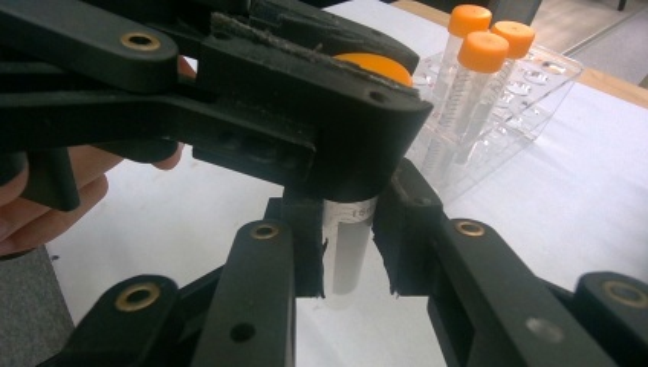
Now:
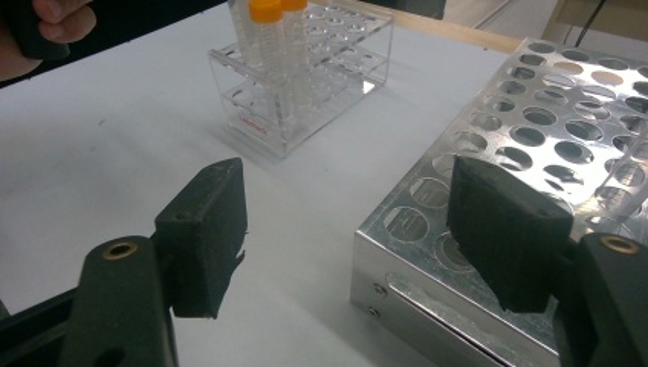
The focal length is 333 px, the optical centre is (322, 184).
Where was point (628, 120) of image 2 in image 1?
out of view
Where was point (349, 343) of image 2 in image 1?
out of view
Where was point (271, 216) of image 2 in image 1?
[414, 306]
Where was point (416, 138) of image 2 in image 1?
[585, 226]
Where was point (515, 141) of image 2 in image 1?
out of view
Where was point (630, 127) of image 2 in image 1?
out of view
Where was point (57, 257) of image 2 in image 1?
hidden
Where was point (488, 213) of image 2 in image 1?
on the gripper
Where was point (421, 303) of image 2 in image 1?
out of view
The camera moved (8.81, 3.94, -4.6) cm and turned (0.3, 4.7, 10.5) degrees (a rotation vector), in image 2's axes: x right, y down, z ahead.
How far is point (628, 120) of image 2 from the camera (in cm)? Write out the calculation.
In image 1: out of view, so can't triangulate
Estimated depth ≈ 18.9 cm
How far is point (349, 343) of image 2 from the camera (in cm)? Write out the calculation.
In image 1: out of view, so can't triangulate
Estimated depth ≈ 18.3 cm
